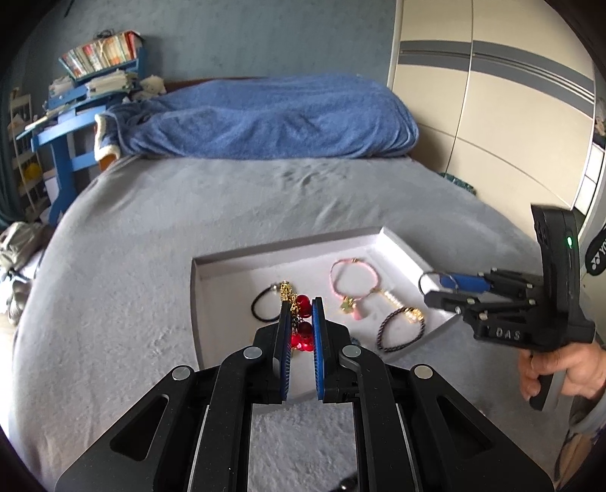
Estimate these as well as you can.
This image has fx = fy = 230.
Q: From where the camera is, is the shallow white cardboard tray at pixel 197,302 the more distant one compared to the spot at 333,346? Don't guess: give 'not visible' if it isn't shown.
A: yes
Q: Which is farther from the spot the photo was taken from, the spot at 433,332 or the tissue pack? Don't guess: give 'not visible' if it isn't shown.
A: not visible
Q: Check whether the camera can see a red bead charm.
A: yes
